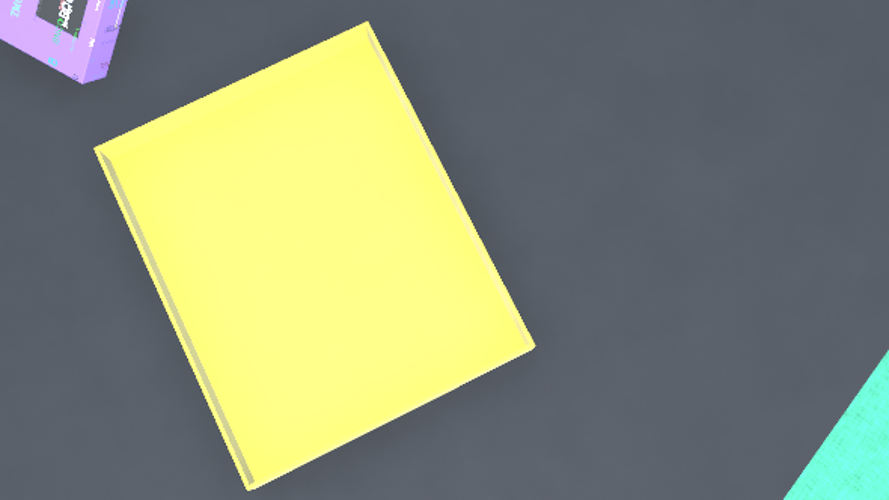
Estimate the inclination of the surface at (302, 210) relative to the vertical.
90°.

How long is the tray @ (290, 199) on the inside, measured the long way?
24 centimeters.

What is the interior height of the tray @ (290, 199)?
2 centimeters.

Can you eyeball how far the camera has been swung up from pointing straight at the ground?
11°.

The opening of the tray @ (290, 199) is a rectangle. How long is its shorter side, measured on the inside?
20 centimeters.

